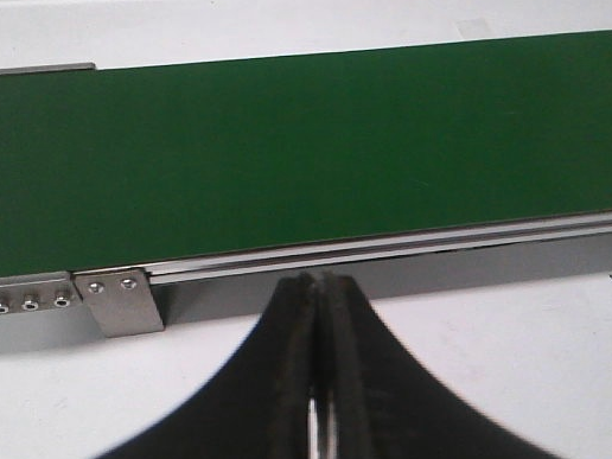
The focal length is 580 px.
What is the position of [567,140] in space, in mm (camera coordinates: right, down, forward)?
(159, -54, 352)

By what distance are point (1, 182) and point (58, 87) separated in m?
0.077

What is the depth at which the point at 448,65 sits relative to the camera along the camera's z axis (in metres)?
0.389

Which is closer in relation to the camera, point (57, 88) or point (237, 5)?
point (57, 88)

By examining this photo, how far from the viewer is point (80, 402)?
332mm

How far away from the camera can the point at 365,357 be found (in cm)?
8.2

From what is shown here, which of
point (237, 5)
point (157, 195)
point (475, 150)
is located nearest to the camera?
point (157, 195)

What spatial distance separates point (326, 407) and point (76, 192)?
26.0 cm

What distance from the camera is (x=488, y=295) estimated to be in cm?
37.5

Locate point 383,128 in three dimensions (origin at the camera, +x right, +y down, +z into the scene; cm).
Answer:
(4.8, -6.2, 35.5)

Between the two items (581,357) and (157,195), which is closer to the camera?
(157,195)

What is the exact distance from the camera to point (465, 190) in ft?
1.077

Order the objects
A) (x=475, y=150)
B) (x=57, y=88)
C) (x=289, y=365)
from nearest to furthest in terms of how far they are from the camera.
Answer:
(x=289, y=365)
(x=475, y=150)
(x=57, y=88)

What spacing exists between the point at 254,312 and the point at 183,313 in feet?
0.141

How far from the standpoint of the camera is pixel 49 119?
13.93 inches

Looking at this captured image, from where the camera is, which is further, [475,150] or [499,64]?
[499,64]

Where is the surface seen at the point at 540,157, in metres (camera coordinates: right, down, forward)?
(0.139, -0.043, 0.344)

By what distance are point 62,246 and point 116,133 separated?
8.1 cm

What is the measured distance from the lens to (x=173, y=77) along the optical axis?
37.7cm

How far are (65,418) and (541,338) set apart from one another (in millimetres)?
275

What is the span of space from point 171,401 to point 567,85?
314 millimetres

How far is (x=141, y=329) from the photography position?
13.76 inches

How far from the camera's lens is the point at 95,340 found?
35.2cm
